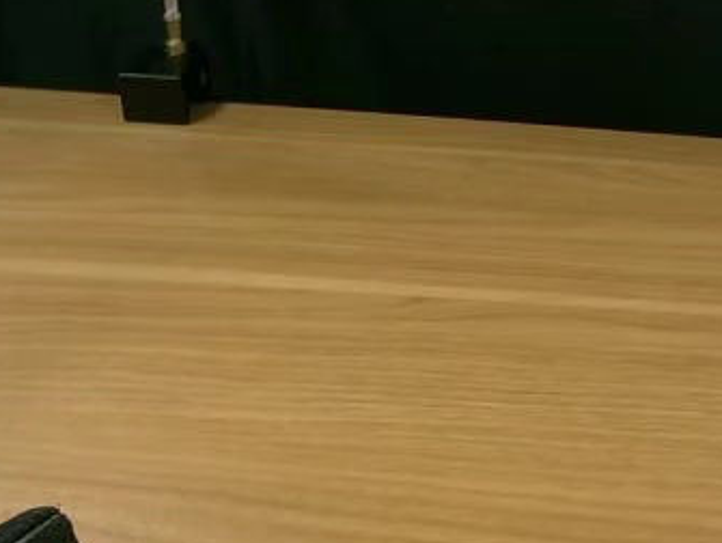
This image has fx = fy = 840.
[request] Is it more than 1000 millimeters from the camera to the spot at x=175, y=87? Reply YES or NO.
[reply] NO
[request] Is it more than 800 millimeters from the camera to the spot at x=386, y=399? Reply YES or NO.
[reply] NO
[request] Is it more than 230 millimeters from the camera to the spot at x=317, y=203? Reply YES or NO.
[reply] YES
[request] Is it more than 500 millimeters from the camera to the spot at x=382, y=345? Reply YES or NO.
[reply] NO
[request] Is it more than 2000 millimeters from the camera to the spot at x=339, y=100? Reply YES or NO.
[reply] NO
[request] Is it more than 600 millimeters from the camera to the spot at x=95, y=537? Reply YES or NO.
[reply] NO
